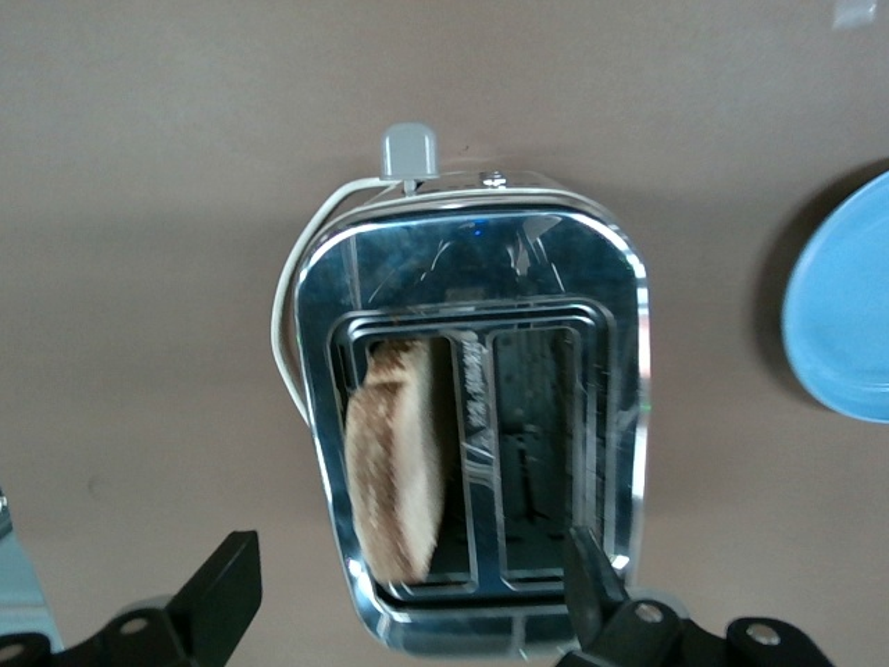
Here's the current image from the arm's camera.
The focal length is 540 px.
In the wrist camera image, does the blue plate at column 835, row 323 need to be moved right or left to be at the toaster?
Left.

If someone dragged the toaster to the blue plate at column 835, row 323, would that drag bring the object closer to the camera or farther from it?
Farther.

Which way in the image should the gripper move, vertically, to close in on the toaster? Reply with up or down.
Up.

